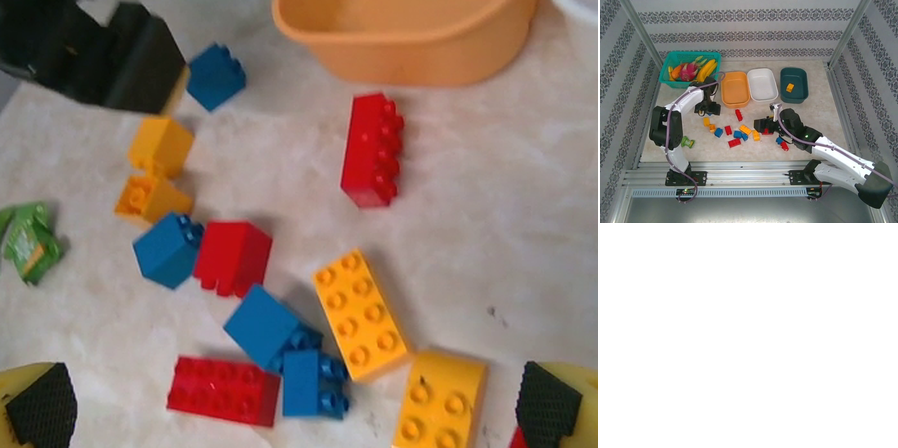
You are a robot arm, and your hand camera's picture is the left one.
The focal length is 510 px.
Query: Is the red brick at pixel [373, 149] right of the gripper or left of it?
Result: That's right.
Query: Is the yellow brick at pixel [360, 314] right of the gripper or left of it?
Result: That's right.
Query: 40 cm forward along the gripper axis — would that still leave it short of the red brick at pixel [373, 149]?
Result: nope
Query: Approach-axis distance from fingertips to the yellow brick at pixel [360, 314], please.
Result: Still 141 mm.
